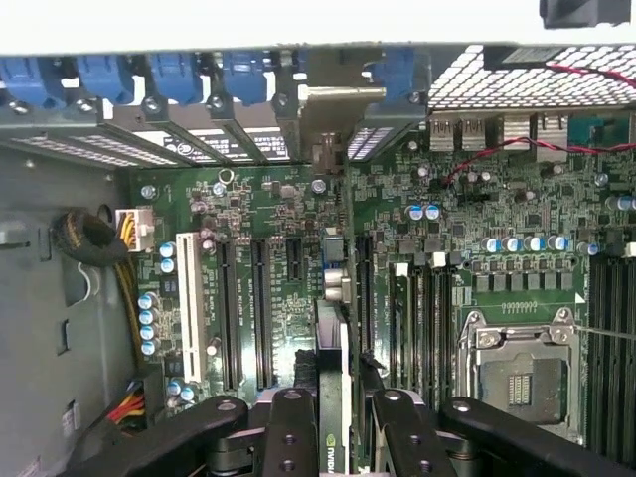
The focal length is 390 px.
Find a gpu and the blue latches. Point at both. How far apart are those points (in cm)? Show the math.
Gpu: pixel (332, 379), depth ≈ 12.8 cm
Blue latches: pixel (242, 76), depth ≈ 10.9 cm
Difference in the image plane ≈ 9.5 cm
Depth difference = 12.8 - 10.9 = 1.9 cm
Straight-line distance = √(difference in the image plane² + depth difference²) = √(9.5² + 1.9²) = 9.7 cm
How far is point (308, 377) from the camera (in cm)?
13.0
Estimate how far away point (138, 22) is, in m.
0.079
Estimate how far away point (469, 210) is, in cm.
23.3
